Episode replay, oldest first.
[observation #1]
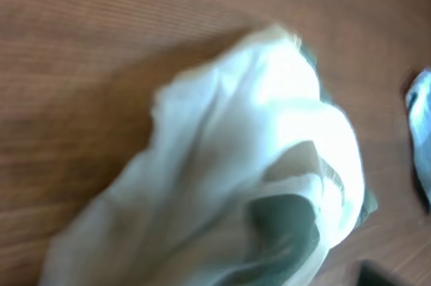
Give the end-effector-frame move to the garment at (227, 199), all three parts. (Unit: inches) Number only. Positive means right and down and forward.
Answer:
[0.0, -0.2, 1.3]
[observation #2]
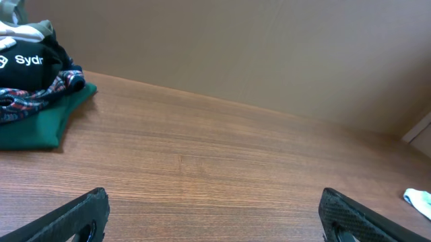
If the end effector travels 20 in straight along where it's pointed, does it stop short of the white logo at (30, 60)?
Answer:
Nope
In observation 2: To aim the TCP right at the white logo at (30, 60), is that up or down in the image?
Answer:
up
